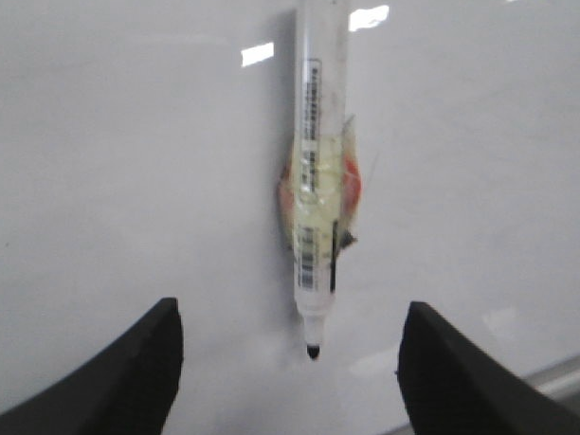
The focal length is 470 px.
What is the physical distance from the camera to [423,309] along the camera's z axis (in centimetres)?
10.8

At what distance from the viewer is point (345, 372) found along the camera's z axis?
0.20 metres

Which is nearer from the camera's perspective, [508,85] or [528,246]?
[508,85]

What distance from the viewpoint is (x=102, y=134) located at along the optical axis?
0.493ft

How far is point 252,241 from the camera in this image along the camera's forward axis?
0.17 metres

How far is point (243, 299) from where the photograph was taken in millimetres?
180

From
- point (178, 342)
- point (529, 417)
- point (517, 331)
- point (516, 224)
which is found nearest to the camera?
point (529, 417)

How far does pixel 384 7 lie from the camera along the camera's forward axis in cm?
15.3

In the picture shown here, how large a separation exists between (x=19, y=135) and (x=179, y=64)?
0.177ft

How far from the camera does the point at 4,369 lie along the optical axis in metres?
0.17

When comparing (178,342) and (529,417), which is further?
(178,342)

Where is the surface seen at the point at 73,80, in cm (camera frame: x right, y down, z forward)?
(-6.6, -4.2, 14.3)

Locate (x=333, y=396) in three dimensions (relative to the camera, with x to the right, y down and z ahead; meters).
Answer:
(0.019, 0.077, 0.205)

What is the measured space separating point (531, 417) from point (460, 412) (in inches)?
0.58

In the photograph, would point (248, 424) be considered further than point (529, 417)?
Yes

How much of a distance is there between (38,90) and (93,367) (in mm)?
98

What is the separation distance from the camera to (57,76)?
142mm

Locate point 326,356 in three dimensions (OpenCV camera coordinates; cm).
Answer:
(1.5, 5.8, 19.7)

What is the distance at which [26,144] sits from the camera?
14.7cm

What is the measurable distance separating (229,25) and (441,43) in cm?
7.3

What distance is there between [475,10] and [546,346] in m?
0.15

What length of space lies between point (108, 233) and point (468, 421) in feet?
0.41

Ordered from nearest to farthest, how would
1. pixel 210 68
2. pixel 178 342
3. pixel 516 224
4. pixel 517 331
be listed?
pixel 178 342 → pixel 210 68 → pixel 516 224 → pixel 517 331
